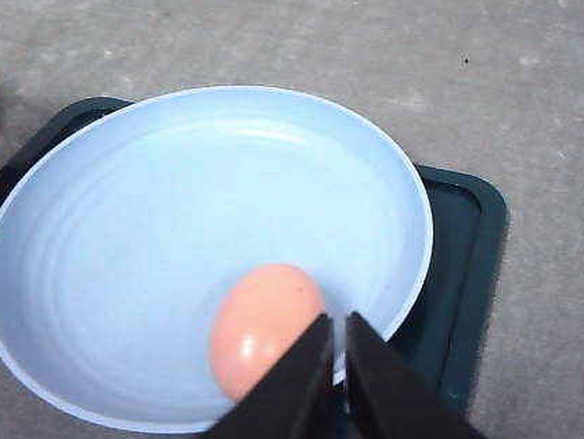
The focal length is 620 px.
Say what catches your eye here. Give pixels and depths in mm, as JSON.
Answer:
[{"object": "plate", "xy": [159, 211], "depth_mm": 330}]

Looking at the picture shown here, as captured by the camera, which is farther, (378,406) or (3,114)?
(3,114)

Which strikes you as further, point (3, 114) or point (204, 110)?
point (3, 114)

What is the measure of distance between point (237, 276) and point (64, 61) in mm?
237

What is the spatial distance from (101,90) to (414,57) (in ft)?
0.69

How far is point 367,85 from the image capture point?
0.40 m

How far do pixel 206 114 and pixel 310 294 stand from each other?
0.488 ft

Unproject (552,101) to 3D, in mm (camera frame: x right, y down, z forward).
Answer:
(162, -73, 376)

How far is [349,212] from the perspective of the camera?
1.037 feet

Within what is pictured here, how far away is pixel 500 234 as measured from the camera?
0.997 ft

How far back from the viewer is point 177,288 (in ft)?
0.98

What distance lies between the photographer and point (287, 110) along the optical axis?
350 mm

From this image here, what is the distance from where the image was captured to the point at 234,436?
80 mm

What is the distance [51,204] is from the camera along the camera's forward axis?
1.046ft

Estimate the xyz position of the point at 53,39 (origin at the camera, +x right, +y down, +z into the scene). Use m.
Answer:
(-0.173, -0.131, 0.464)

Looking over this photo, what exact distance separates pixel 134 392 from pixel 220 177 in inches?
4.88

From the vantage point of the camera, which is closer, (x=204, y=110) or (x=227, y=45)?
(x=204, y=110)

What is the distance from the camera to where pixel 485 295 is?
0.926 ft
